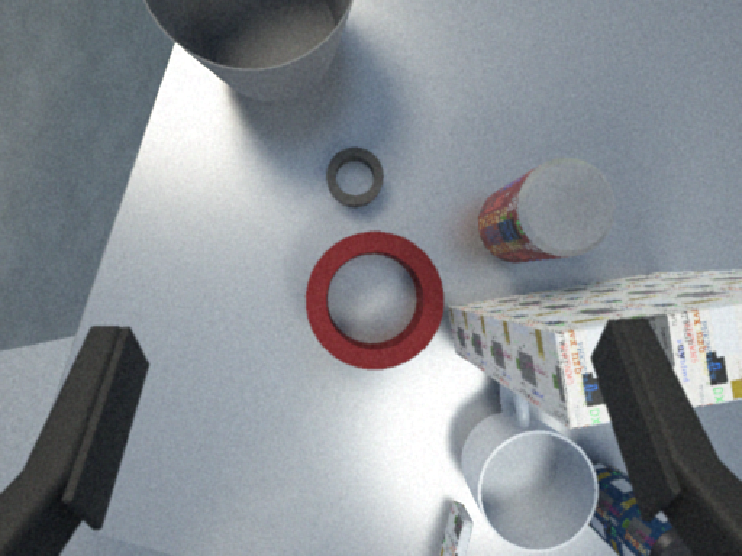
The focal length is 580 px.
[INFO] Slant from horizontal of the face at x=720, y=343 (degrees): 0
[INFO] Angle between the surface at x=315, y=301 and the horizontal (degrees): 0
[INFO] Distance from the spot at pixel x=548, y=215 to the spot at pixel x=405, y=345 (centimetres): 15
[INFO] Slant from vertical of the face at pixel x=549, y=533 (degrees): 0
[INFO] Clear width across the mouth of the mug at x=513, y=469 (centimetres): 9
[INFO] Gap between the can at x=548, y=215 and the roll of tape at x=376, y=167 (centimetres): 9
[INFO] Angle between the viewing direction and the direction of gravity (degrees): 3
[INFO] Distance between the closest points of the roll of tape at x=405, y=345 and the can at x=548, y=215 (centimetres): 5
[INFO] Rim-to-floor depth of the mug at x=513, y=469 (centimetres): 7
